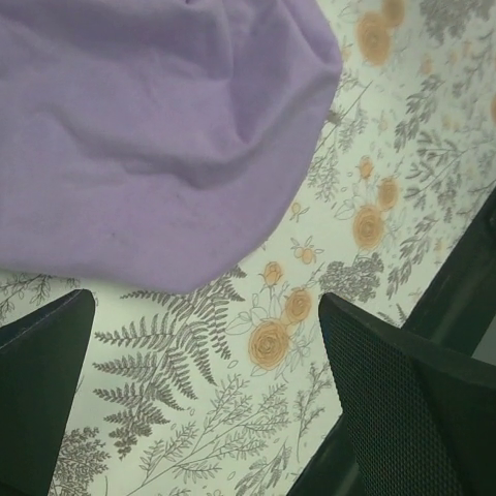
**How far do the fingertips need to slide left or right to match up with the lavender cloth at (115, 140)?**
Around 55 mm to the left.

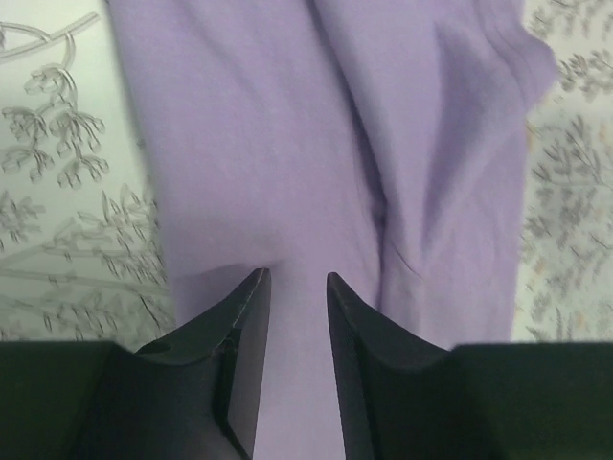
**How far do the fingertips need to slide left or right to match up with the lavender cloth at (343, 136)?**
Around 21 mm to the right.

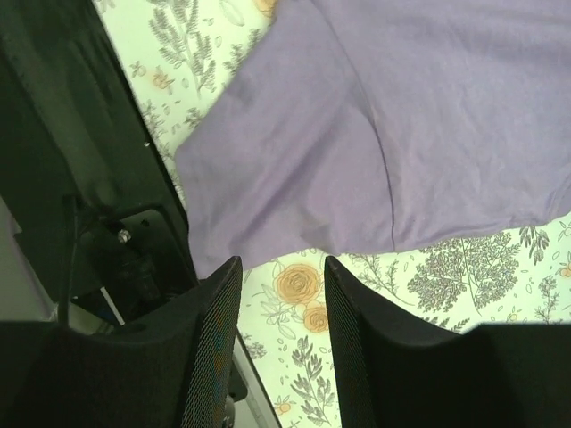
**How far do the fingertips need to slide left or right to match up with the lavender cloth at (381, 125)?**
Around 74 mm to the right.

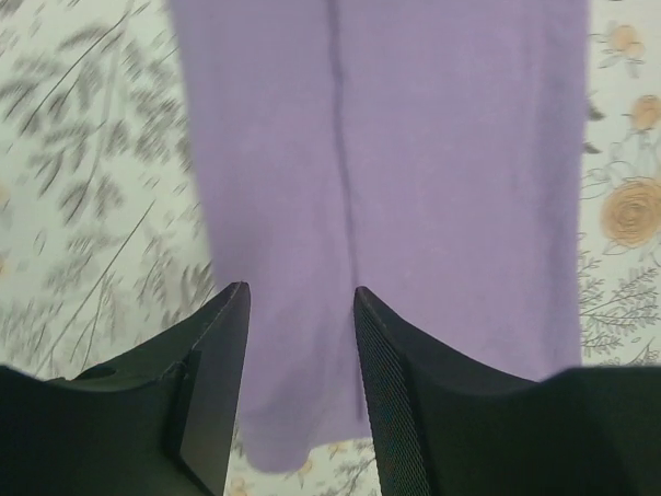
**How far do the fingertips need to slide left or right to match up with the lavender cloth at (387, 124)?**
Around 47 mm to the right.

